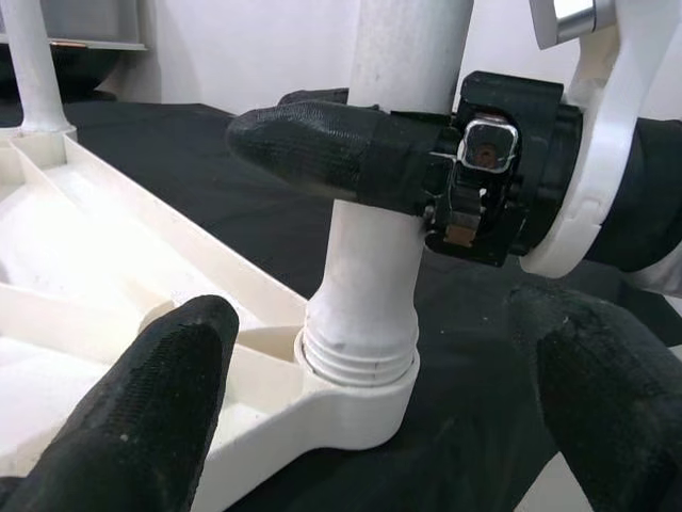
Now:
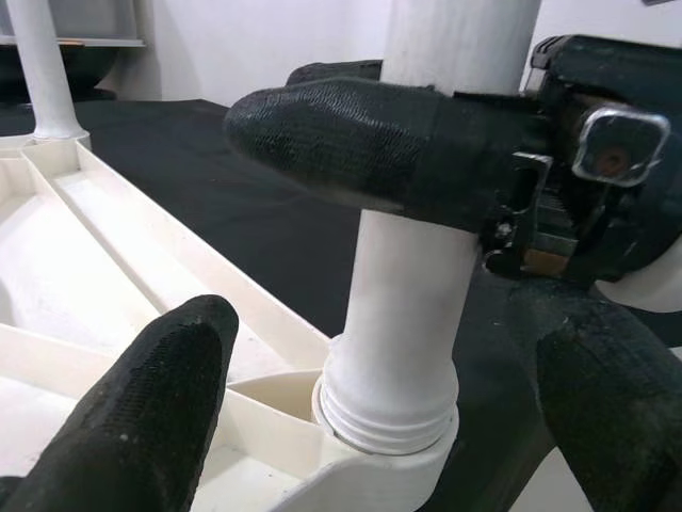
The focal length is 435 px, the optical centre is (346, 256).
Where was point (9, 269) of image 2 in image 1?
[2, 248]
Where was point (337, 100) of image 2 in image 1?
moved
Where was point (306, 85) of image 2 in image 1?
moved
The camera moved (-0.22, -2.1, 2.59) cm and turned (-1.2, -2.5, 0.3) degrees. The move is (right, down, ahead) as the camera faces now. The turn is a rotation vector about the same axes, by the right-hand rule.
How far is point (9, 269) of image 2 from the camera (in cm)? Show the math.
In image 1: (2, 248)
Lens distortion: small
With the camera's turn undone = (2, 248) rotated by (1.2, 2.5, -0.3) degrees = (32, 241)
Parallax in y = 241 - 269 = -28 px
Pixels from centre = 241 - 256 = -15 px
Depth = (focal length * move down - pixels from centre * move ahead) / parallax = (435 * (-2.1) - (-15) * 2.59) / (-28) = (-913.5 - (-38.85)) / (-28) = -874.65 / (-28) = 31.2 cm
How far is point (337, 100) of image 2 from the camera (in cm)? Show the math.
In image 1: it moved, so can't triangulate
Depth by eye: about 8.7 cm
